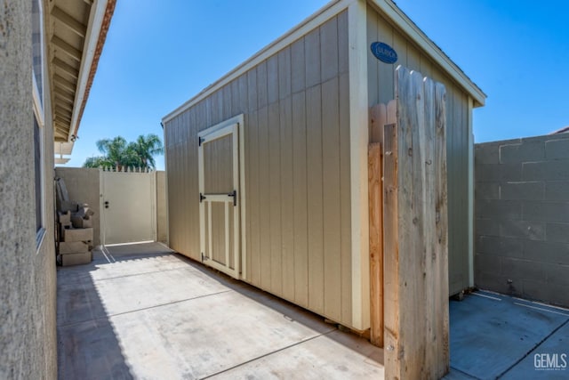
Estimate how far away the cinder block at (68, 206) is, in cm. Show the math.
Opposite edges: (57, 206), (78, 206)
Physical size ≈ 39.9 cm
Apparent size = 78 - 57 = 21 px
Focal length ≈ 300 px
Depth = focal length * physical size / apparent size = 300 * 39.9 / 21 = 570.0 cm
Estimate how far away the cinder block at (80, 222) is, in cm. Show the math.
Opposite edges: (71, 221), (92, 221)
Physical size ≈ 37.8 cm
Apparent size = 92 - 71 = 21 px
Depth = focal length * physical size / apparent size = 300 * 37.8 / 21 = 540.0 cm
